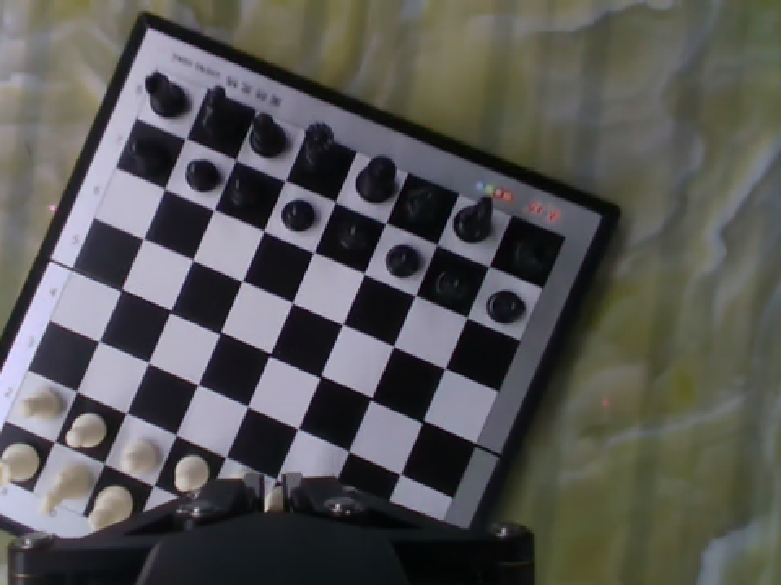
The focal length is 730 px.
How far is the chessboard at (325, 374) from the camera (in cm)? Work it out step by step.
Real size: about 20.8 cm
Edge pixels: (40, 254), (515, 454)
Size in the image = sqrt((515 - 40)^2 + (454 - 254)^2) = 515 px
Depth = focal length * real size / size in the image = 730 * 20.8 / 515 = 29.5 cm
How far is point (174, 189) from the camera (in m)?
0.300
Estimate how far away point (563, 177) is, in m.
0.308
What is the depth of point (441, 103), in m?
0.311
